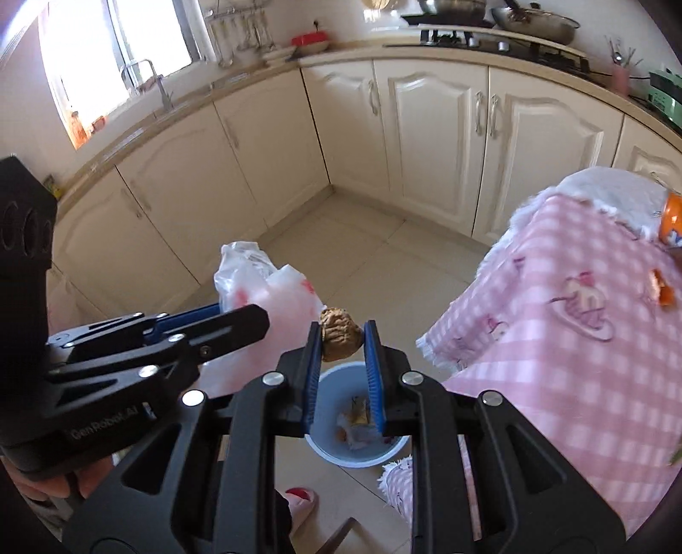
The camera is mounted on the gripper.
the surface at 270,98 observed depth (centimetres):
92.4
estimated 3D distance, the surface at 270,98 to the surface at 191,81 (centimetres):
65.1
nearer item, the surface at 397,183 vs the surface at 257,326:
surface at 257,326
the surface at 446,229 range from camera (centimetres):
106.6
lens-to-surface at 191,81 distance (centimetres):
103.5
the surface at 349,262 depth estimate (centimetres):
113.0
the surface at 388,235–the surface at 446,229 distance (centimetres):
27.2
